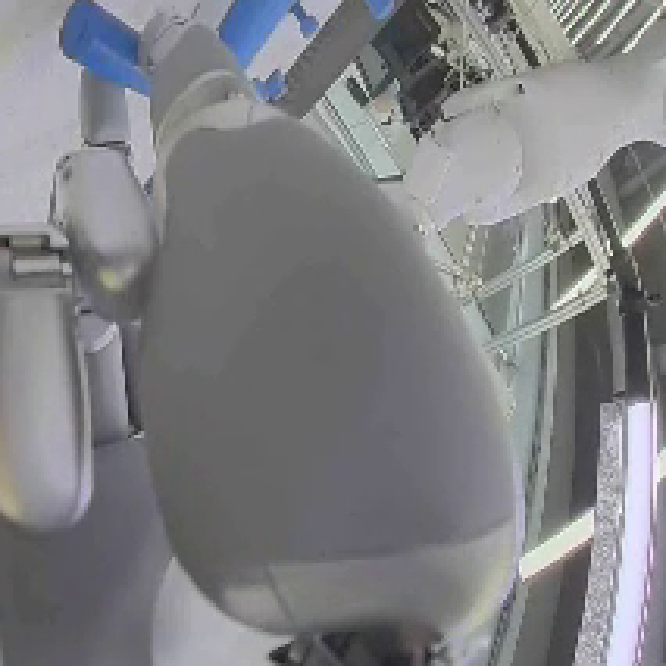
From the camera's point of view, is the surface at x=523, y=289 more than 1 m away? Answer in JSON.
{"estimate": true}
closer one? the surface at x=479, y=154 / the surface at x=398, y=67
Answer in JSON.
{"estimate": "surface at x=479, y=154"}
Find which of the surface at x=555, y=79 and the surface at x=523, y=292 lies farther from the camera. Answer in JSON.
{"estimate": "surface at x=523, y=292"}
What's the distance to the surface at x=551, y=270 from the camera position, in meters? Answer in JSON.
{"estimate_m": 2.62}
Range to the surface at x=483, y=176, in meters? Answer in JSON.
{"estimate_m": 0.38}
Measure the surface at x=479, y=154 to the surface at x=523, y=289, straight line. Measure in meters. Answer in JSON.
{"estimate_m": 2.35}
